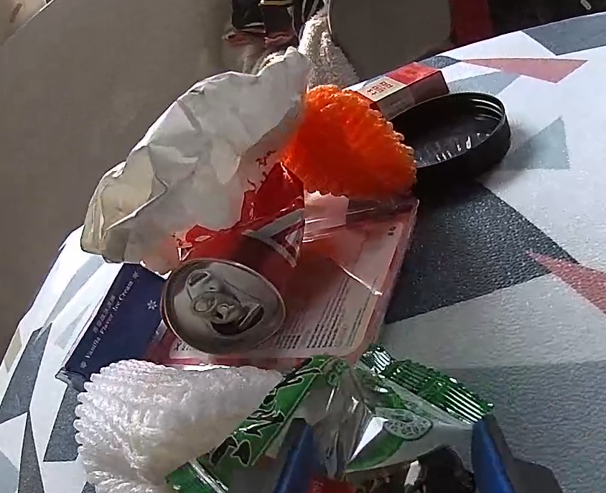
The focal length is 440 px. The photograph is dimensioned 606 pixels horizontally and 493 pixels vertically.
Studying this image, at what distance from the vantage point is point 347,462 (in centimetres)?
10.1

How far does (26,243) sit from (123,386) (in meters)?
1.23

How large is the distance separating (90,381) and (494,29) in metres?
0.99

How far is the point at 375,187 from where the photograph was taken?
0.23 meters

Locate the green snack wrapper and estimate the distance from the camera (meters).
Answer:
[365,429], 0.104 meters

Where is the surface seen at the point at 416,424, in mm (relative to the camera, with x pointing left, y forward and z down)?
(-28, 103, 45)

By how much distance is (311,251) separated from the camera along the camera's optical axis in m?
0.24

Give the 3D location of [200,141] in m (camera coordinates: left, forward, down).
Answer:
(0.032, 0.129, -0.032)

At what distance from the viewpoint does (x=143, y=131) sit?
3.860 ft

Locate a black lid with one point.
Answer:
[459, 134]

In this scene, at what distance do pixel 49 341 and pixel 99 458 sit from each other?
34.5 centimetres

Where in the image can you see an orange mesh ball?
(347,149)

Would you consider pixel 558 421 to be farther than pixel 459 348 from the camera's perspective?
No

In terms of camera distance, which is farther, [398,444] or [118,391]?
[118,391]

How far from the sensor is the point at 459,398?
111 mm

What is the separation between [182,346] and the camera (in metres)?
0.24

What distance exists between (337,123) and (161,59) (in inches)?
43.42

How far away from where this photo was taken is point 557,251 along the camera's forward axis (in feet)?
0.56

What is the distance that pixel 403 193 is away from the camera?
0.763 feet

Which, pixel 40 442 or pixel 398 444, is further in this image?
pixel 40 442
